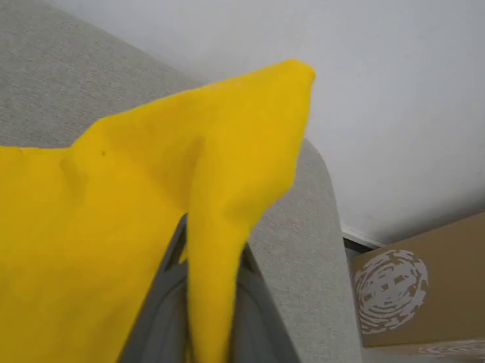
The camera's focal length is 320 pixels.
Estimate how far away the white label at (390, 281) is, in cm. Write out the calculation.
Physical size ≈ 17.2 cm
Opposite edges: (386, 251), (398, 326)
Size in the image = √((398 - 386)² + (326 - 251)²) = 76 px
Depth = focal length · physical size / size in the image = 320 · 17.2 / 76 = 72.4 cm
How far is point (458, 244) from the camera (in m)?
0.68
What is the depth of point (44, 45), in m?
0.29
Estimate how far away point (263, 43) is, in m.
0.48
